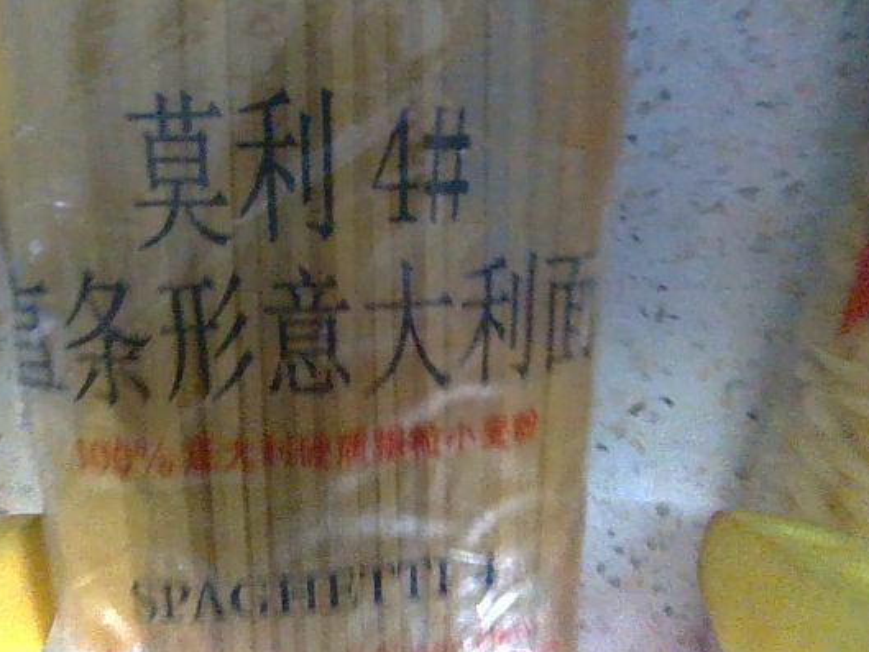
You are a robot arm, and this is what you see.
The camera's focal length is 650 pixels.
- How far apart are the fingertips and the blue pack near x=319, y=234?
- approximately 0.050 m
